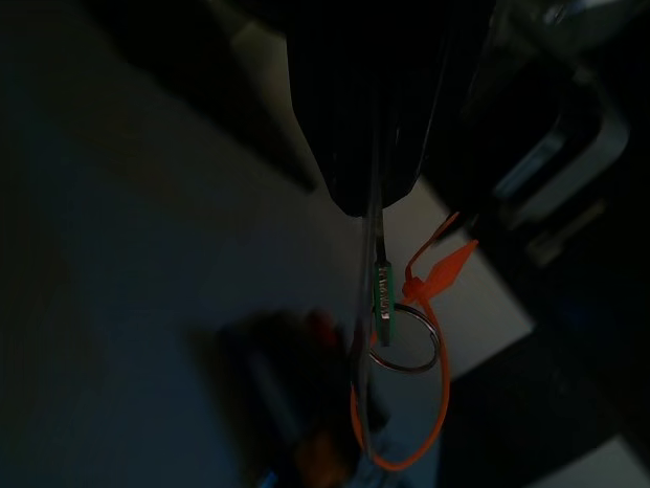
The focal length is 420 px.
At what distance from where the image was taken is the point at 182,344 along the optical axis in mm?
194

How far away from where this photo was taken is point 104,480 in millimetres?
123

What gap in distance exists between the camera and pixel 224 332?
8.87 inches

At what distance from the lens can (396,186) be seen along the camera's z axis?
0.08 m

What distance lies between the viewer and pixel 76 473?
0.12m

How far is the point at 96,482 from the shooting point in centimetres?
12.1

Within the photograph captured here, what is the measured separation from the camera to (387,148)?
76 millimetres

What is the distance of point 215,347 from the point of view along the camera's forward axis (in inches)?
8.34

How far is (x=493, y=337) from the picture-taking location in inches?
32.16
